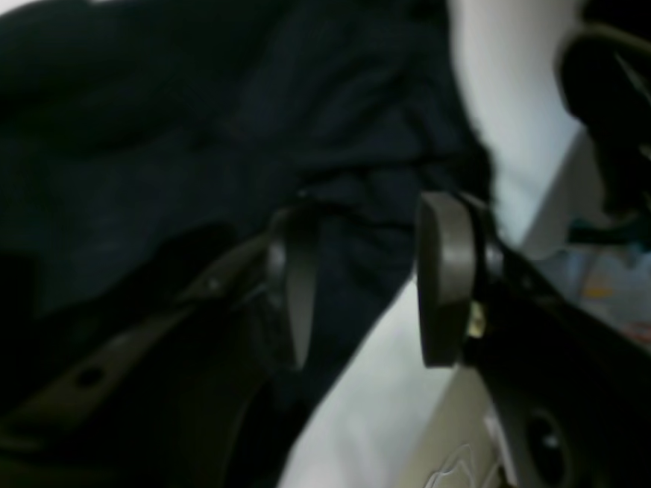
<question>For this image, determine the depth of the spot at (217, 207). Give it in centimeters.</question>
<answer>Around 16.7 centimeters.</answer>
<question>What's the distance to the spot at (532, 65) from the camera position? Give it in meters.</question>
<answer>It's about 0.418 meters away.</answer>
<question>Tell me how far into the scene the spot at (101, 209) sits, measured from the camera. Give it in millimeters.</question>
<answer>The spot at (101, 209) sits about 139 millimeters away.</answer>
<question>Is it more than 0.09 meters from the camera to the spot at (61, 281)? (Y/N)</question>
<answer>Y</answer>
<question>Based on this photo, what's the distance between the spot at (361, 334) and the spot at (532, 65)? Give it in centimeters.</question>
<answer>Roughly 36.8 centimeters in a straight line.</answer>
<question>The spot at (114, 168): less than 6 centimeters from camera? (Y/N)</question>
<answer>N</answer>
